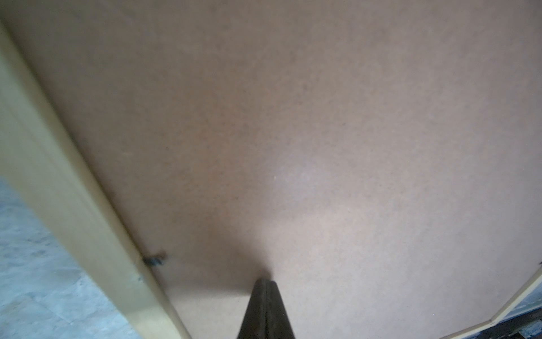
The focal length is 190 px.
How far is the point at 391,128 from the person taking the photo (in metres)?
0.070

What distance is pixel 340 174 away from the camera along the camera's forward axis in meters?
0.075

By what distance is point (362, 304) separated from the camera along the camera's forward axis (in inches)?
5.12

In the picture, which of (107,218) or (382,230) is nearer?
(107,218)

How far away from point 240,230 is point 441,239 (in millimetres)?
122

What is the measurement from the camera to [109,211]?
0.201ft

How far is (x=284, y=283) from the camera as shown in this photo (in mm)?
101

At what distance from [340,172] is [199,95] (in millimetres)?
57

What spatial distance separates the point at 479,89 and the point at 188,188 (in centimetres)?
11.2

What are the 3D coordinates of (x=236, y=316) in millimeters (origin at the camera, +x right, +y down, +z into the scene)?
(-15, 72, 106)

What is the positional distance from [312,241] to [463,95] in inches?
3.10

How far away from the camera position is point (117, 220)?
0.064m

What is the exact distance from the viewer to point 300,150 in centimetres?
6.7

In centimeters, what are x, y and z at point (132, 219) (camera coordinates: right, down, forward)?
(-4.5, 1.3, 6.6)

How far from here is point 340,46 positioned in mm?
54

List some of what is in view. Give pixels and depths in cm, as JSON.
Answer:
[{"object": "backing board", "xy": [293, 117], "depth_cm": 6.1}]

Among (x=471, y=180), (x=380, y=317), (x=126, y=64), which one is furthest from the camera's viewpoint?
(x=380, y=317)
